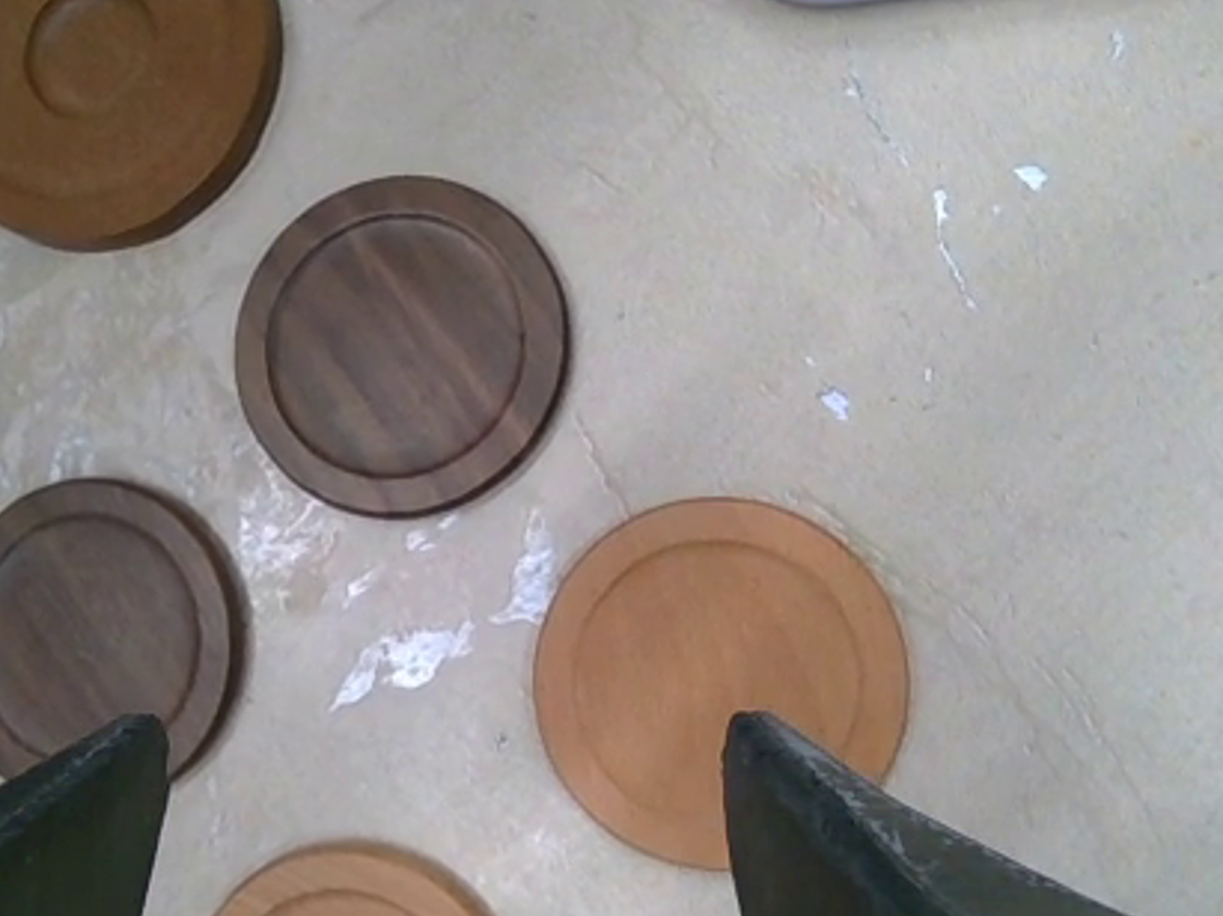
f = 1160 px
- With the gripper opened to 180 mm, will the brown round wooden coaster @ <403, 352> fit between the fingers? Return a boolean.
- True
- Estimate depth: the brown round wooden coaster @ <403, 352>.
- 302 mm
